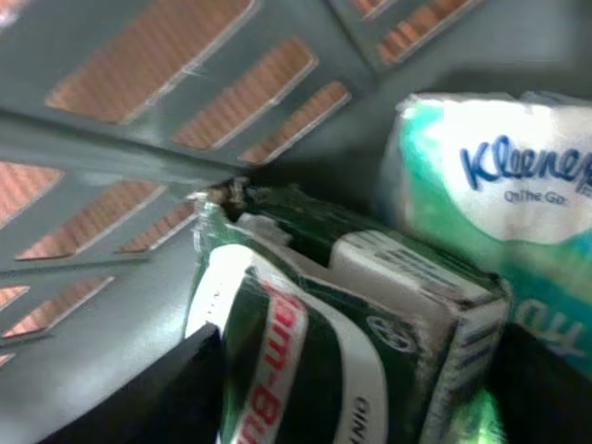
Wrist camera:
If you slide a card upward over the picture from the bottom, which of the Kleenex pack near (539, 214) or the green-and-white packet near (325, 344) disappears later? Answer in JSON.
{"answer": "the Kleenex pack"}
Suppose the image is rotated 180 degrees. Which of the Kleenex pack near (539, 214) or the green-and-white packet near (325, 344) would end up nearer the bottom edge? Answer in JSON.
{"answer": "the Kleenex pack"}
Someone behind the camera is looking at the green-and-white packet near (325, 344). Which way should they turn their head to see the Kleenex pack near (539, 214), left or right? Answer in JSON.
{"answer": "right"}
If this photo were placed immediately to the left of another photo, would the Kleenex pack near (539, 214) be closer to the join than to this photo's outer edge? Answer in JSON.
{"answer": "yes"}
